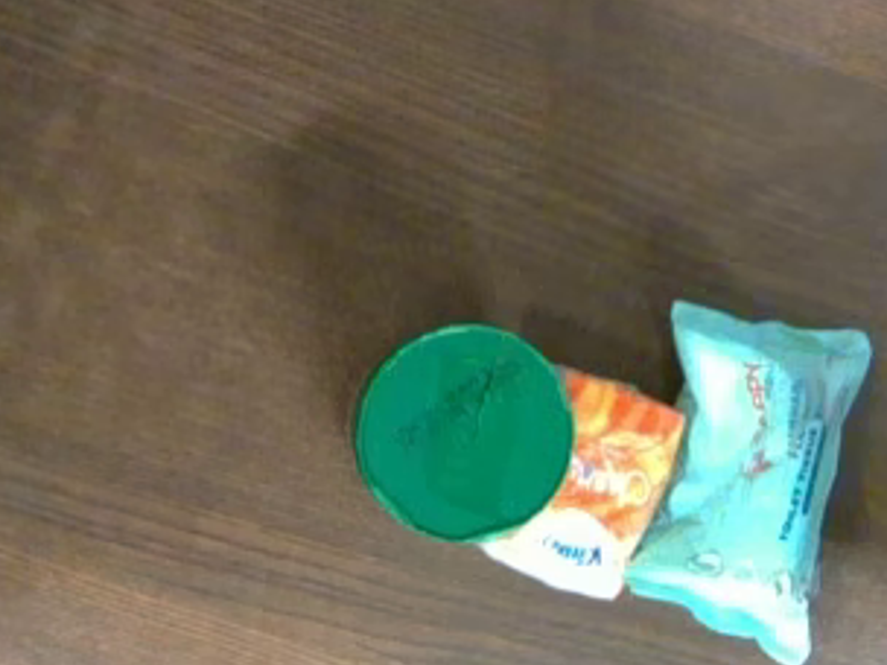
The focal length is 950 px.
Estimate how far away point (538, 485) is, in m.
0.28
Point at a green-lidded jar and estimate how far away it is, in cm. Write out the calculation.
Pixel: (462, 412)
Opposite edges: (388, 510), (540, 357)
Span in pixels = √((540 − 388)² + (510 − 357)²) = 216 px
True span ≈ 6.5 cm
Distance from the camera = focal length × true span / span in pixels = 950 × 6.5 / 216 = 28.6 cm
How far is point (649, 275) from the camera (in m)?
0.37
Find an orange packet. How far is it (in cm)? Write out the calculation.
Pixel: (573, 546)
Opposite edges: (549, 581), (631, 388)
Span in pixels = √((631 − 549)² + (581 − 388)²) = 210 px
True span ≈ 7.6 cm
Distance from the camera = focal length × true span / span in pixels = 950 × 7.6 / 210 = 34.4 cm
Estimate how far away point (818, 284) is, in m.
0.37
